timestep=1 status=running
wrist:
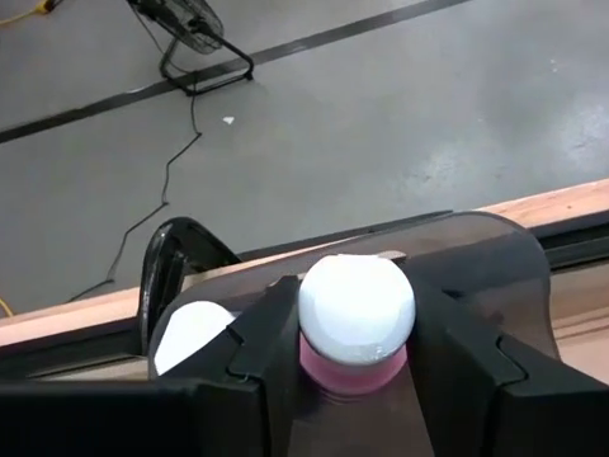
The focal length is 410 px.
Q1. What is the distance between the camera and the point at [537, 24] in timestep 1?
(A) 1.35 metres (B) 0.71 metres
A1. (A) 1.35 metres

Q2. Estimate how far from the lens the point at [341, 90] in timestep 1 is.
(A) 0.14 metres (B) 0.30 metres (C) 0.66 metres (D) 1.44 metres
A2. (D) 1.44 metres

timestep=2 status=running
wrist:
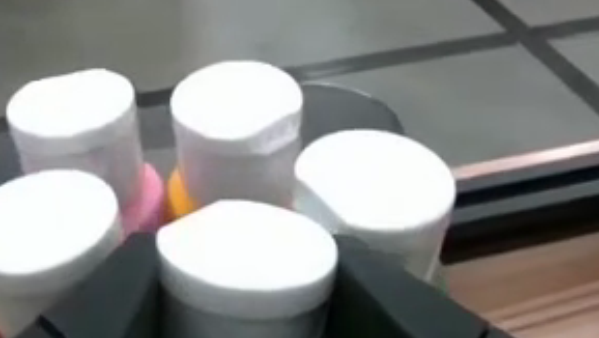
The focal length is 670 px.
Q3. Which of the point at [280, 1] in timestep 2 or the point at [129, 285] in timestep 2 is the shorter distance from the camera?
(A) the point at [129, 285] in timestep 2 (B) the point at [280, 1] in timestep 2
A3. (A) the point at [129, 285] in timestep 2

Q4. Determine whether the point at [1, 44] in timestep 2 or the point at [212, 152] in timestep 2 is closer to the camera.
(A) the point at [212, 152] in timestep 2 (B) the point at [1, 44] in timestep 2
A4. (A) the point at [212, 152] in timestep 2

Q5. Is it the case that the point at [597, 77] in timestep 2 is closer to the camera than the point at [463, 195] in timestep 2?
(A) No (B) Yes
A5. (A) No

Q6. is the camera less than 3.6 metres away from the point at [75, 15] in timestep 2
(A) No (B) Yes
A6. (B) Yes

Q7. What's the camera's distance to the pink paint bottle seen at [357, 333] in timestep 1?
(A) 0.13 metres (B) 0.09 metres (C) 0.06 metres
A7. (B) 0.09 metres

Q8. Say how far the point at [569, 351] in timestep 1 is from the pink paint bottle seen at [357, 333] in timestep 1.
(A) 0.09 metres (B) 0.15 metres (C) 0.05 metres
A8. (B) 0.15 metres

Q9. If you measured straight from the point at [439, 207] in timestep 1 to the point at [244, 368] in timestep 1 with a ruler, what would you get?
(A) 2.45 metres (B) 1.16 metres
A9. (B) 1.16 metres

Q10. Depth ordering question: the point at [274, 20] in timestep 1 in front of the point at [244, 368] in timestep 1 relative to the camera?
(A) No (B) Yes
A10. (A) No

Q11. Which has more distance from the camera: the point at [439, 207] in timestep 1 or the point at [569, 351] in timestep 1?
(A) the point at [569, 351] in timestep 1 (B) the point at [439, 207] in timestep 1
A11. (B) the point at [439, 207] in timestep 1

